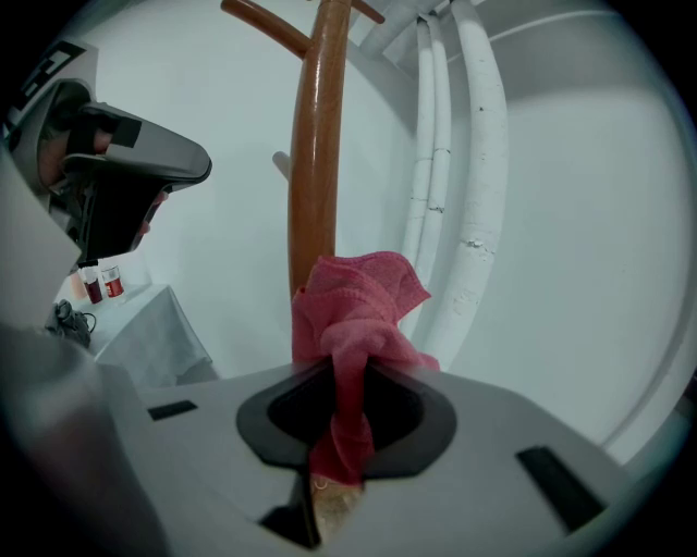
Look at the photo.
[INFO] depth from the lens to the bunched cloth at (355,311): 0.106m
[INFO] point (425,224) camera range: 0.386m
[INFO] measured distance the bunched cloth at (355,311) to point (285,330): 0.594m
